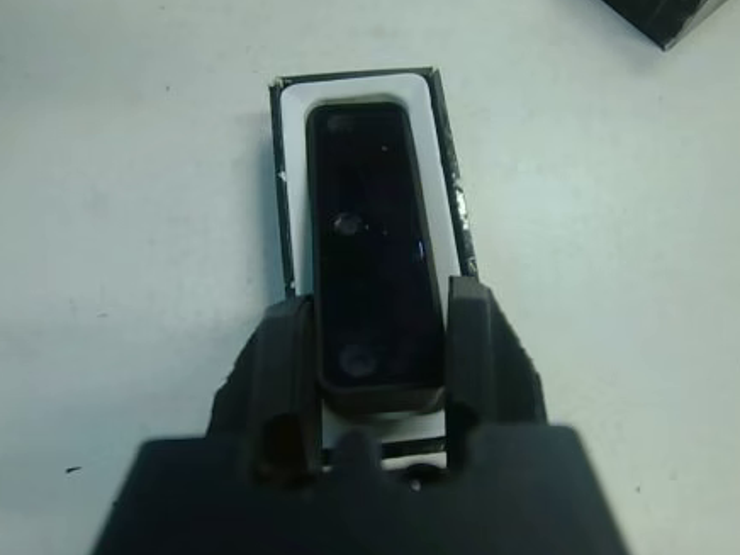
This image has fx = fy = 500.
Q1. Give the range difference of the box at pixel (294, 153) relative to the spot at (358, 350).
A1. 2.6 cm.

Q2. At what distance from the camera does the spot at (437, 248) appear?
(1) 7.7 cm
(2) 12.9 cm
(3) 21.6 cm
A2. 2

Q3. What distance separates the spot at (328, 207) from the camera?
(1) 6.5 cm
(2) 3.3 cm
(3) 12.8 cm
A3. 3

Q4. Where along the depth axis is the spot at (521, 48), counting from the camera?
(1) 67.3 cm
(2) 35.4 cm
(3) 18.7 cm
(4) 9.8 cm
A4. 3

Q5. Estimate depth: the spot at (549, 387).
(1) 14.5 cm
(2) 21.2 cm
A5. 1

